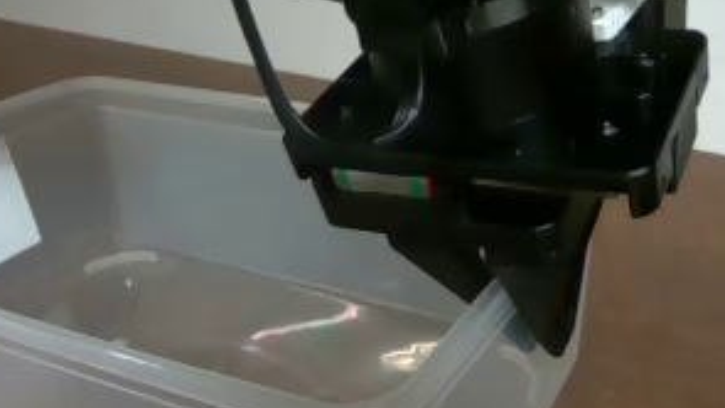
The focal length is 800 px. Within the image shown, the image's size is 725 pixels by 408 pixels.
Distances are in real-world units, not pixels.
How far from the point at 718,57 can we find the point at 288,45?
39.7 centimetres

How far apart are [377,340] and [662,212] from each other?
22.9cm

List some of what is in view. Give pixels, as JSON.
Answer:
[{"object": "container", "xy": [60, 342]}]

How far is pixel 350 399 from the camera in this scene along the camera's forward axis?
368 mm

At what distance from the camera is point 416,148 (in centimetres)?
19.6

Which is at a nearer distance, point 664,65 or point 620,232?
point 664,65

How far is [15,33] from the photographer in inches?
36.15

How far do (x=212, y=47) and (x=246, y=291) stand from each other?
43.9 centimetres

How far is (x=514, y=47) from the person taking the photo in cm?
17.5

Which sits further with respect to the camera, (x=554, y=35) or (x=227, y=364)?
(x=227, y=364)

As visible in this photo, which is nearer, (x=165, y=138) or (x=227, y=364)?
(x=227, y=364)

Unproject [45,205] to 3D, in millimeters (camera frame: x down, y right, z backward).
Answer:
(0, -166, -449)

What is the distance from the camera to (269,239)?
0.443m

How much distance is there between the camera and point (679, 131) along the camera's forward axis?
0.601ft

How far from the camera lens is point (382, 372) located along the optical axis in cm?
38.3

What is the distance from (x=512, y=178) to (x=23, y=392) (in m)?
0.177

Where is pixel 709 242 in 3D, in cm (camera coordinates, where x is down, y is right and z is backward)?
(2.4, 21.8, -47.8)

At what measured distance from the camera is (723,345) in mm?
389
